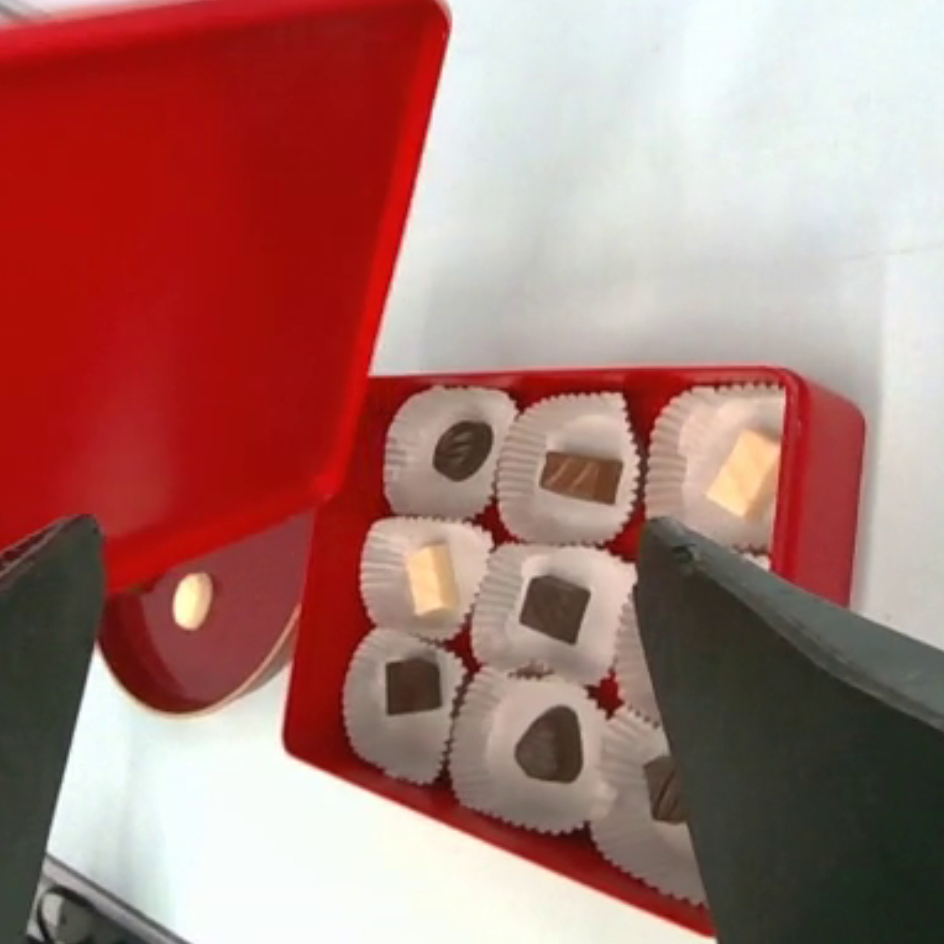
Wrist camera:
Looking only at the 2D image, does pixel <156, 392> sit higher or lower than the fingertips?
Higher.
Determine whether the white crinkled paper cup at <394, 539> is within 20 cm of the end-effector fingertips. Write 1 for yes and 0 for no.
0
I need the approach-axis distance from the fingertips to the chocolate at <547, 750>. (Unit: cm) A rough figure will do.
Approx. 8 cm.
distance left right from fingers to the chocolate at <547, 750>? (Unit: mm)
Right by 79 mm.
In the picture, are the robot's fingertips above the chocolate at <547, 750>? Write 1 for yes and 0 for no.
1.
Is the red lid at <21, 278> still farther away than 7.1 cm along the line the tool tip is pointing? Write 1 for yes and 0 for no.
1
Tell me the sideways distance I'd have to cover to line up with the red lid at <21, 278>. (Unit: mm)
Left by 84 mm.
